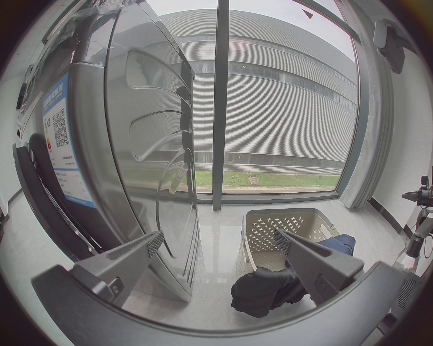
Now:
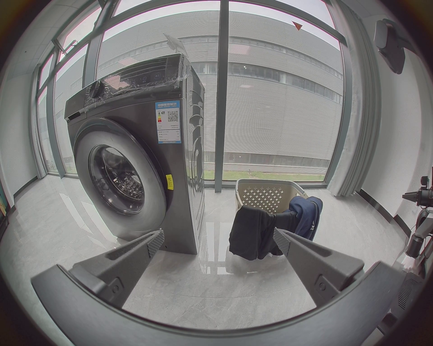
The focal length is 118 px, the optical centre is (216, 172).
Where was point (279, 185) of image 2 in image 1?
[300, 214]
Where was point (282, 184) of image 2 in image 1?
[303, 212]
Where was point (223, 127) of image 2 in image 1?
[222, 127]
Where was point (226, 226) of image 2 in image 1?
[227, 260]
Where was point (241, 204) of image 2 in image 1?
[254, 267]
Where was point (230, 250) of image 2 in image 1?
[233, 305]
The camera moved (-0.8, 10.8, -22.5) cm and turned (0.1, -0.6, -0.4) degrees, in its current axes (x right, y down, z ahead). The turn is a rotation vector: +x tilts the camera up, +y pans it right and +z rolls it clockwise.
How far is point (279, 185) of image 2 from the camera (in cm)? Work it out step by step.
Match in image 1: (300, 214)
Lens distortion: too large to triangulate
Depth ≈ 65.7 cm
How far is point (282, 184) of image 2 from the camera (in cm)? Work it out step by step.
Match in image 1: (303, 212)
Lens distortion: too large to triangulate
Depth ≈ 65.0 cm
